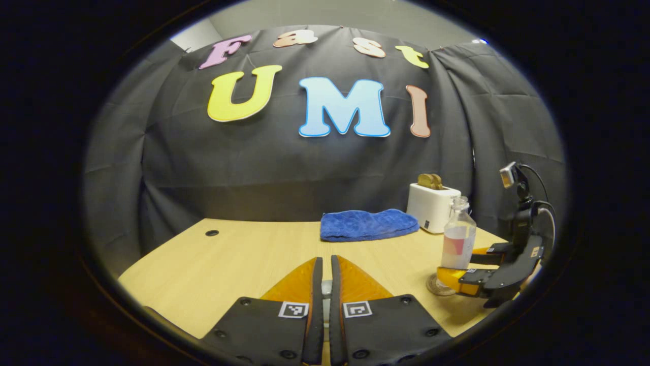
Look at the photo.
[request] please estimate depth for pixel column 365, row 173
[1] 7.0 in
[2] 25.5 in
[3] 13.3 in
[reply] [2]
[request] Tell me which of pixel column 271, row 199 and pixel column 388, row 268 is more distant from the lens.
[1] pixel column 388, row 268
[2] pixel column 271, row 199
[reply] [2]
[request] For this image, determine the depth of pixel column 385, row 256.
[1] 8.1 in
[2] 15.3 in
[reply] [2]
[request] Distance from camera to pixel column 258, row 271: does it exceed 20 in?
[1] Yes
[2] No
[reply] [2]
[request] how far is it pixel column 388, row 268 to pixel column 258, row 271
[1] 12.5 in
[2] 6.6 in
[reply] [1]
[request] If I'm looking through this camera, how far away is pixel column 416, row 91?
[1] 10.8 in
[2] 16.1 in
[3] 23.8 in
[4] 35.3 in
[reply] [3]
